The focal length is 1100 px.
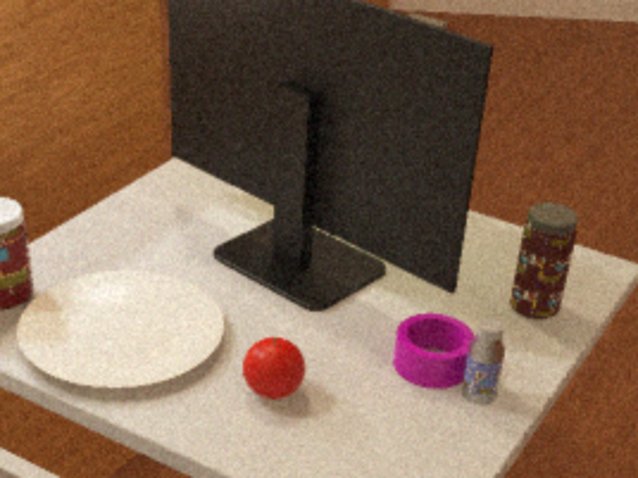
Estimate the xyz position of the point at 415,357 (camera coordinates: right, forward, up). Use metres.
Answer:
(0.121, 1.375, -0.149)

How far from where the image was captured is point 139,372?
4.494ft

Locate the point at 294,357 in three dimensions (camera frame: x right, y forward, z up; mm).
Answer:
(-30, 1325, -144)

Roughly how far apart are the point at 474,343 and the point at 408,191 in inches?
8.79

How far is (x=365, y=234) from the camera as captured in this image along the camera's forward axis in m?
1.51

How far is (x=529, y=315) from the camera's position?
60.26 inches

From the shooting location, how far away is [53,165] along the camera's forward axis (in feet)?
6.06

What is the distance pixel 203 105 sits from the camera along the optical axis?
1.65 m

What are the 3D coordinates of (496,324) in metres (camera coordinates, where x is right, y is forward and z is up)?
(0.216, 1.332, -0.104)

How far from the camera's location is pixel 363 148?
4.785ft

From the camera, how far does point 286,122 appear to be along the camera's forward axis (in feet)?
4.92

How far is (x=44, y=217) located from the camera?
1864mm

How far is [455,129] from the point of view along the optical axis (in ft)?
4.41
